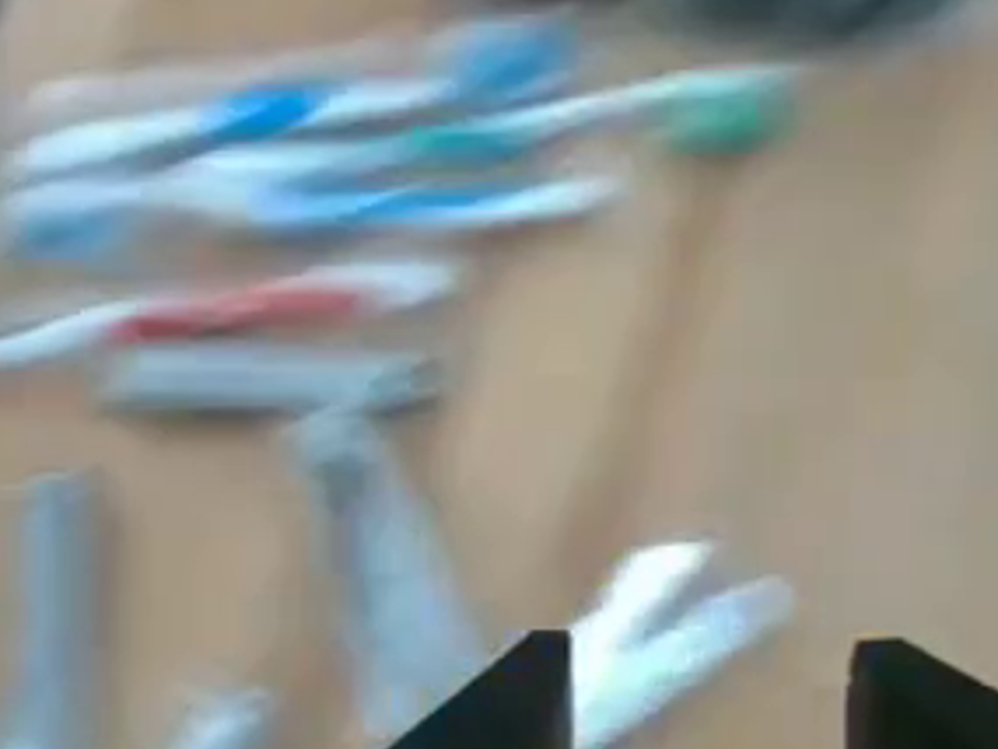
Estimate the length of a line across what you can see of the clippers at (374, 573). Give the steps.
Real size ≈ 2.6 cm
Edges: (336, 585), (444, 554)
Size in pixels = √((444 − 336)² + (585 − 554)²) = 112 px
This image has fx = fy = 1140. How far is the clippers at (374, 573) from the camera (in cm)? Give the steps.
Depth = focal length × real size ÷ size in pixels = 1140 × 2.6 ÷ 112 = 26.5 cm
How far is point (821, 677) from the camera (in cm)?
24.4
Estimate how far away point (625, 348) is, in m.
0.274
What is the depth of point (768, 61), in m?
0.290
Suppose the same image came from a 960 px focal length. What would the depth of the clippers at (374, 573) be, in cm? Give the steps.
Depth = focal length × real size ÷ size in pixels = 960 × 2.6 ÷ 112 = 22.3 cm
